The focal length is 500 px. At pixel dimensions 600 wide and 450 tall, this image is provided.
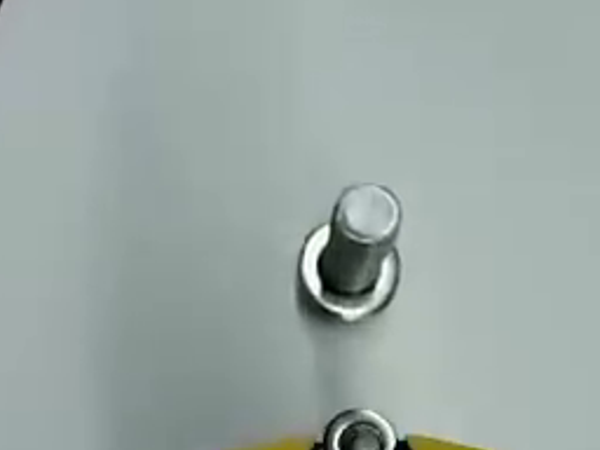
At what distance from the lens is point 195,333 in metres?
0.184

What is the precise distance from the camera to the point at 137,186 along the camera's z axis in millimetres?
208

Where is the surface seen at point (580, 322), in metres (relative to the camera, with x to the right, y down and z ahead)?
(0.119, 0.042, 0.186)

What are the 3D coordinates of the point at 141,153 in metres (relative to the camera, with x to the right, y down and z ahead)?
(-0.072, -0.032, 0.214)

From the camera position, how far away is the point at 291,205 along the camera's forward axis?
205 millimetres

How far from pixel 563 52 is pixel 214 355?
0.801 ft

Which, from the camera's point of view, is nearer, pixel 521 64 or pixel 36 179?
pixel 36 179

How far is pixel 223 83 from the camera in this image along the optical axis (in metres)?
0.229

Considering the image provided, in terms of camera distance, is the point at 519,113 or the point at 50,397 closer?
the point at 50,397

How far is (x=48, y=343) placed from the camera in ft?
0.593

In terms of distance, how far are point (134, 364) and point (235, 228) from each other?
68mm

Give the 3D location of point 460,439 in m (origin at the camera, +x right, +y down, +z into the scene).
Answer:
(0.060, 0.082, 0.169)

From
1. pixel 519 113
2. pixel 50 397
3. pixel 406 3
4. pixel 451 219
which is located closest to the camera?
pixel 50 397

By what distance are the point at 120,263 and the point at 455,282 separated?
0.449ft

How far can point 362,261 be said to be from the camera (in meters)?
0.143

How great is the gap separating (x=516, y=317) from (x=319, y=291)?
83mm

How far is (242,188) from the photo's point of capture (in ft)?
0.681

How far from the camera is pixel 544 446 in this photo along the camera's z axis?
0.166m

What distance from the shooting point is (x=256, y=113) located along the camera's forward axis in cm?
22.2

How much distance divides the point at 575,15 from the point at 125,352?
312 mm

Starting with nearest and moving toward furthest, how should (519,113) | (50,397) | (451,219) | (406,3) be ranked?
(50,397)
(451,219)
(519,113)
(406,3)

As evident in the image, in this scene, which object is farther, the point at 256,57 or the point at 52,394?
the point at 256,57

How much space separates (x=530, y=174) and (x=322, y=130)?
9.9cm
